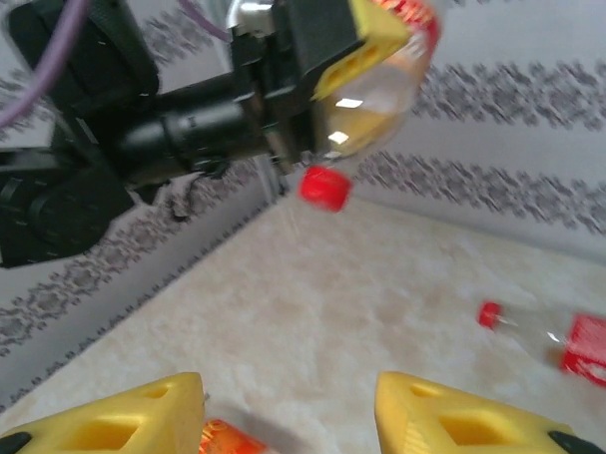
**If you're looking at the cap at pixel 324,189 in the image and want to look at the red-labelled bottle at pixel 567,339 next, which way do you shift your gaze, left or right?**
right

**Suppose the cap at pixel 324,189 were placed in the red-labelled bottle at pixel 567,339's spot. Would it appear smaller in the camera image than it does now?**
yes

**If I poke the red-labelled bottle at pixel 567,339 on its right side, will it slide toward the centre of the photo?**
yes

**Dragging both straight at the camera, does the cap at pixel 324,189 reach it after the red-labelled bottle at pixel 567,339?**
no

